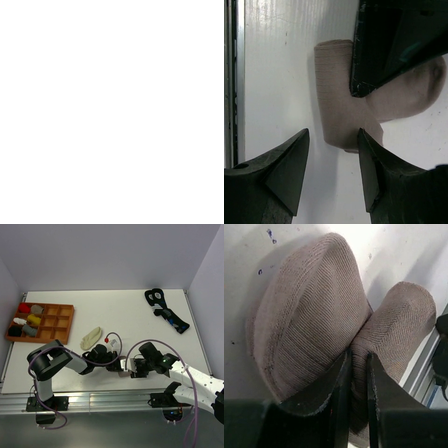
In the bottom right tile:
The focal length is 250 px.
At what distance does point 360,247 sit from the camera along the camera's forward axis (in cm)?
15.5

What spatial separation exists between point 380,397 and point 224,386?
64mm

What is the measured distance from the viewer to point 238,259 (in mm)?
101

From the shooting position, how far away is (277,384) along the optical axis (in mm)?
118

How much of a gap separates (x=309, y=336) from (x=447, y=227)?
232mm

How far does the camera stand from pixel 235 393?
11.2cm

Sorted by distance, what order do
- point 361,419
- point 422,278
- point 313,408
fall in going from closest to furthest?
point 313,408, point 361,419, point 422,278

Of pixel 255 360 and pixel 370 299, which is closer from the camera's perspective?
pixel 255 360

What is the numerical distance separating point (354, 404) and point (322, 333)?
0.133ft

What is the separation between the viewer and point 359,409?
0.13m

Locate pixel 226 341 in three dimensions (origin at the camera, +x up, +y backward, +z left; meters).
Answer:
(-0.002, -0.104, 0.042)

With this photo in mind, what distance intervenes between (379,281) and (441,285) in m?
0.14

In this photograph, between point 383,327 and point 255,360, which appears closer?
point 255,360

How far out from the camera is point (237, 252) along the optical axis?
0.10 m

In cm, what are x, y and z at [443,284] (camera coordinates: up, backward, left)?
(6.1, -28.6, -12.8)

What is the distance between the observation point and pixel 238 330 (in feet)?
0.35

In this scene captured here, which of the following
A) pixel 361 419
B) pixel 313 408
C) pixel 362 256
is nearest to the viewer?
pixel 313 408

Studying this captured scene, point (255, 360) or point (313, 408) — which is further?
point (255, 360)

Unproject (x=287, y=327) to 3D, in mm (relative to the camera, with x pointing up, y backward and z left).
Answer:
(4, -112, 20)

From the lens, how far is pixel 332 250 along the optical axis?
12.0 cm

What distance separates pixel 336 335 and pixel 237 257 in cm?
5.7

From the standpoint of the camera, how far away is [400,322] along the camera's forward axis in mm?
142

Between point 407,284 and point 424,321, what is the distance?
0.03 meters
